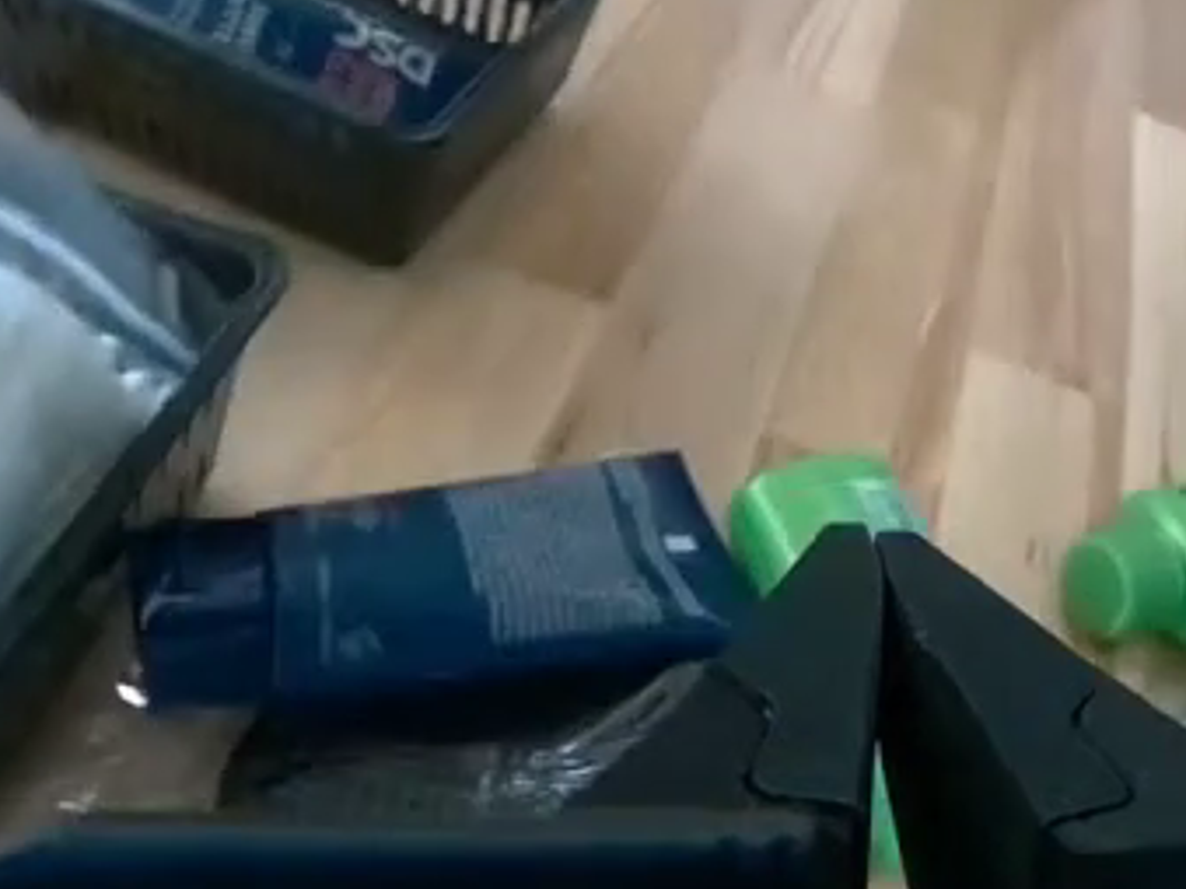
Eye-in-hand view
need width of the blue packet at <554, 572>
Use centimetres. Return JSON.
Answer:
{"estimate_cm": 3.3}
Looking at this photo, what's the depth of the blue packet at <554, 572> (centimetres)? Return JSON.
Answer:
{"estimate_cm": 19.4}
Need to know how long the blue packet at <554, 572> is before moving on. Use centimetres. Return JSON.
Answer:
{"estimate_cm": 9.8}
